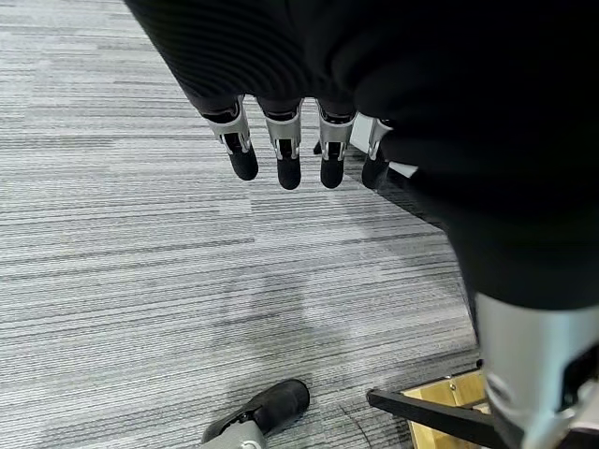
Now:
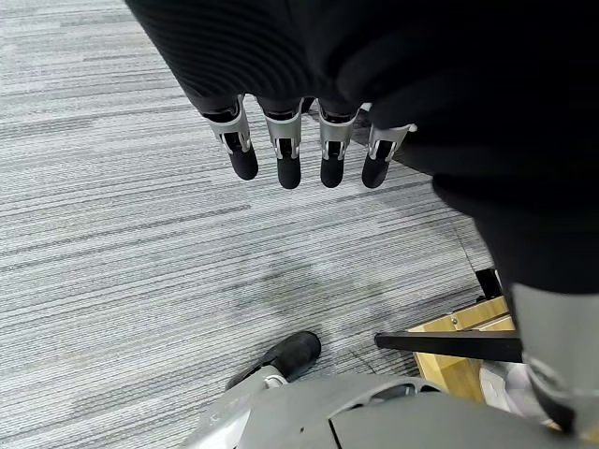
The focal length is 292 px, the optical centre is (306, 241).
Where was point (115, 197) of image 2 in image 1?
[122, 218]
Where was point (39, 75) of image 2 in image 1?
[69, 91]
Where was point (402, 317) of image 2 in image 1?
[398, 374]
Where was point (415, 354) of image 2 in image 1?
[407, 420]
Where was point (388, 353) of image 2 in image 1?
[380, 412]
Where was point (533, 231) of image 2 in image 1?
on the gripper
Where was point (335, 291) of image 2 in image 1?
[330, 338]
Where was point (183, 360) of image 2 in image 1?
[164, 398]
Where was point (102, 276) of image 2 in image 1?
[95, 297]
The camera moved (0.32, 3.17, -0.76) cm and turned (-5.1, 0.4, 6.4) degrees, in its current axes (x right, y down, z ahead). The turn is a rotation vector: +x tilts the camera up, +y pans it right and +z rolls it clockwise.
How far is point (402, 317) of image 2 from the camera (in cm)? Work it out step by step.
Same point in image 1: (398, 374)
Lens distortion: small
Without the rotation = (398, 374) rotated by (5.1, -0.4, -6.4) degrees = (405, 333)
Parallax in y = 333 - 317 = 16 px
Pixels from centre = 333 - 241 = 92 px
Depth = (focal length × move down - pixels from centre × move ahead) / parallax = (292 × 3.17 - 92 × (-0.76)) / 16 = (925.64 - (-69.92)) / 16 = 995.56 / 16 = 62.2 cm
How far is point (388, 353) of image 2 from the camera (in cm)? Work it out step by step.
Same point in image 1: (380, 412)
Lens distortion: small
Without the rotation = (380, 412) rotated by (5.1, -0.4, -6.4) degrees = (391, 370)
Parallax in y = 370 - 353 = 17 px
Pixels from centre = 370 - 241 = 129 px
Depth = (focal length × move down - pixels from centre × move ahead) / parallax = (292 × 3.17 - 129 × (-0.76)) / 17 = (925.64 - (-98.04)) / 17 = 1023.68 / 17 = 60.2 cm
